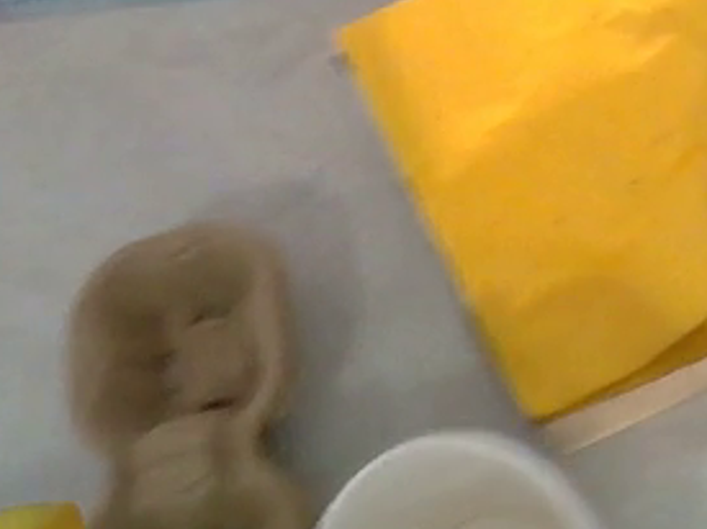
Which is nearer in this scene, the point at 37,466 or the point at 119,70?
the point at 37,466

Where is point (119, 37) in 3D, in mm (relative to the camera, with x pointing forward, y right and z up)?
(608, -140, 137)

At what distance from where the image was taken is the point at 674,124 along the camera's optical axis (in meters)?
0.433

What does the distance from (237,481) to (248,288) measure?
8.8 cm

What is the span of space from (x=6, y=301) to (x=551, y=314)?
1.003 ft

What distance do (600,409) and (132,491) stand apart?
201mm

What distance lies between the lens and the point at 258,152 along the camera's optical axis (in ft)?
1.792

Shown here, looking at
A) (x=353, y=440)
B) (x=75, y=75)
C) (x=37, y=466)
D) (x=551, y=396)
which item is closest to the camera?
(x=551, y=396)

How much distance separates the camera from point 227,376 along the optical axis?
0.490m

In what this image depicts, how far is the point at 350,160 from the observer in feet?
1.725

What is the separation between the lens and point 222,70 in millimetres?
574

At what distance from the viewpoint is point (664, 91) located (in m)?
0.439

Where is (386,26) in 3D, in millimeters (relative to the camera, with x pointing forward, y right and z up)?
(452, 15, 108)

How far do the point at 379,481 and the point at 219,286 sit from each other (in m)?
0.191

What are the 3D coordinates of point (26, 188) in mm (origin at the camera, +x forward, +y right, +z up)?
(589, -186, 44)

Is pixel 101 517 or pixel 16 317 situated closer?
pixel 101 517

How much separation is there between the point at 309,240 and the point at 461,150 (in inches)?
4.02

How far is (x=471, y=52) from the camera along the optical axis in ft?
1.495

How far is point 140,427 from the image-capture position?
0.472 m

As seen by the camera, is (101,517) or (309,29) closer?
(101,517)

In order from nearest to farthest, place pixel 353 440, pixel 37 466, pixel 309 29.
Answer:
1. pixel 353 440
2. pixel 37 466
3. pixel 309 29

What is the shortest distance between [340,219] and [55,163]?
184 millimetres

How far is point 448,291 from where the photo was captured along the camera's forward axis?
0.483m
